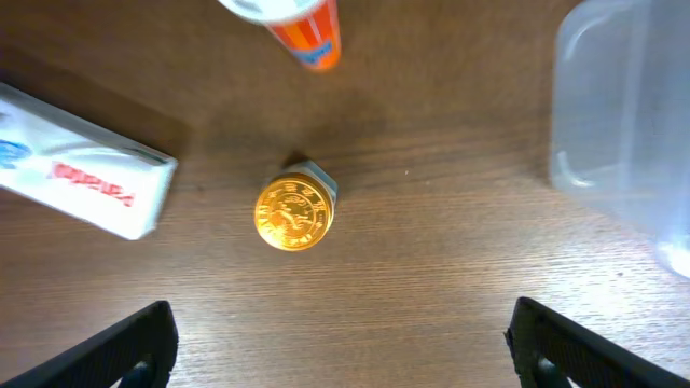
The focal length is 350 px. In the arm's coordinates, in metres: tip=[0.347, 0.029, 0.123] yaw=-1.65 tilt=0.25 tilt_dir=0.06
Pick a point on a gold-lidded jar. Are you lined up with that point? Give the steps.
Gold-lidded jar: pixel (295, 204)
Where the gripper would land: (352, 203)
Error right in the image ~ -0.027 m
Error up in the image ~ 0.011 m
Image right, in the arm's axes = (cos(yaw), sin(yaw)) = (cos(-1.65), sin(-1.65)) = (-0.079, -0.997)
Image up, in the arm's axes = (-sin(yaw), cos(yaw)) = (0.997, -0.079)
Move = error right * image right + error up * image up = -0.027 * (-0.079, -0.997) + 0.011 * (0.997, -0.079) = (0.013, 0.026) m
Target = tip + move = (0.347, 0.029) + (0.013, 0.026) = (0.360, 0.055) m
Length of the move = sqrt(0.013**2 + 0.026**2) = 0.029 m
Lined up (within 0.02 m)? 0.029 >= 0.02, so no
